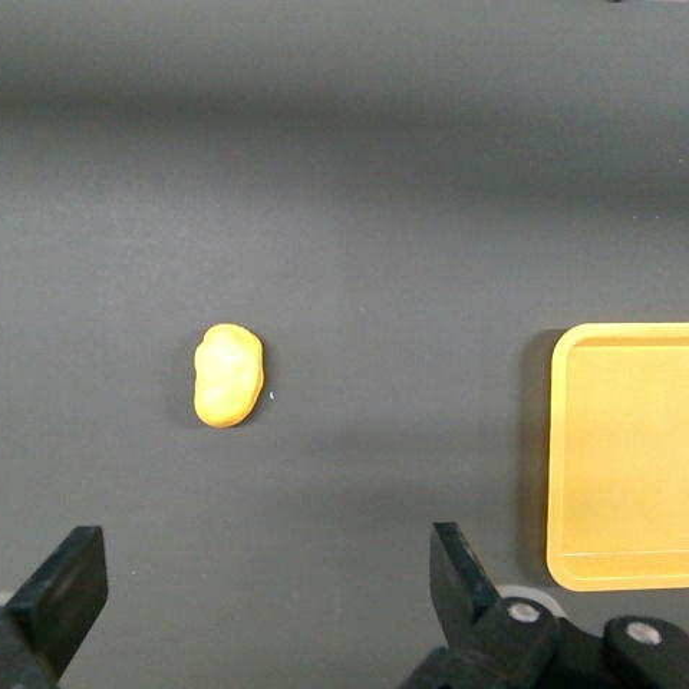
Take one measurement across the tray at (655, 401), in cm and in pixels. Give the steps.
Actual size ≈ 26.2 cm
Opposite edges: (653, 325), (653, 587)
Apparent size = 587 − 325 = 262 px
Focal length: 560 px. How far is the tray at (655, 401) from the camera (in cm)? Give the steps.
Depth = focal length × actual size ÷ apparent size = 560 × 26.2 ÷ 262 = 56.0 cm
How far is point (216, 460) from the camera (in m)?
0.537
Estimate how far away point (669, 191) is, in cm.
55.3
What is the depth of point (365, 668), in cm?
55.6
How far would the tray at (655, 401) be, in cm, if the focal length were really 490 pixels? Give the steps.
Depth = focal length × actual size ÷ apparent size = 490 × 26.2 ÷ 262 = 49.0 cm
